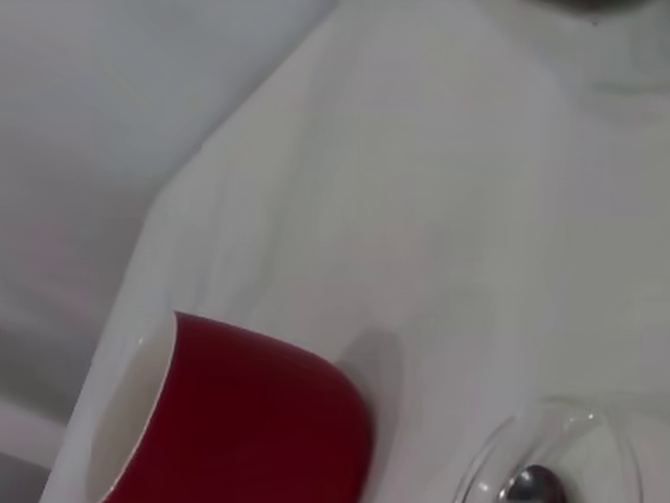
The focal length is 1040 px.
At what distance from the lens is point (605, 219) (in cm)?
33.0

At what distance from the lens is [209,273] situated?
0.739 m

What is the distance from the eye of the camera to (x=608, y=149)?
0.344 metres

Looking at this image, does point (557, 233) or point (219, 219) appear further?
point (219, 219)

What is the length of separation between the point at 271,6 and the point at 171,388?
0.444 m

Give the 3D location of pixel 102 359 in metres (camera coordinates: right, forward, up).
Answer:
(-0.210, 0.948, -0.097)

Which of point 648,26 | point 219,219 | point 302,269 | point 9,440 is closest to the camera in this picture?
point 648,26

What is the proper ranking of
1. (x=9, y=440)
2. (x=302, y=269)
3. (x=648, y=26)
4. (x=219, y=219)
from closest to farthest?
1. (x=648, y=26)
2. (x=302, y=269)
3. (x=219, y=219)
4. (x=9, y=440)

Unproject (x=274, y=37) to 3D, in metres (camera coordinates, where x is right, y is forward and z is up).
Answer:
(-0.046, 0.781, 0.162)

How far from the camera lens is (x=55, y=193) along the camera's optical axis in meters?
1.059

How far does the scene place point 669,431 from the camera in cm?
26.7

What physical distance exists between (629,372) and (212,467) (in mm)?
150

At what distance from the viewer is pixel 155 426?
0.360 m

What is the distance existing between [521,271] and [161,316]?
0.495 meters

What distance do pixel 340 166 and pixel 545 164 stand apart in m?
0.216

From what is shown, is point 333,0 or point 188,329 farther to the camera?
point 333,0

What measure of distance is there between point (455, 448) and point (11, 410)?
1399 millimetres

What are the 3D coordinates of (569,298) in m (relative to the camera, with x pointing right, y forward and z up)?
(0.073, 0.329, -0.015)

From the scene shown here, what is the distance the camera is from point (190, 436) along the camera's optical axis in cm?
36.4

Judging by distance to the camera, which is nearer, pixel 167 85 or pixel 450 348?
pixel 450 348

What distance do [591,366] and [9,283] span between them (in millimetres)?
1073

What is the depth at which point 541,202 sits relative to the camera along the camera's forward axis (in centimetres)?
36.9

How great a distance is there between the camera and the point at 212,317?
68.3 centimetres
